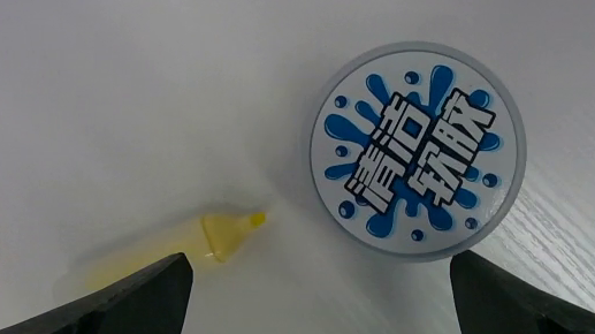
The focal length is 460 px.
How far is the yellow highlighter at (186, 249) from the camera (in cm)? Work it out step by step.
True size ≈ 8.6 cm
Edge pixels: (84, 287), (263, 221)
Apparent size = √((263 − 84)² + (287 − 221)²) = 191 px
Distance = focal length × true size / apparent size = 460 × 8.6 / 191 = 20.7 cm
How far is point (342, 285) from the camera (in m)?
0.198
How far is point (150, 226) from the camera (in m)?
0.206
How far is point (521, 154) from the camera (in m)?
0.129
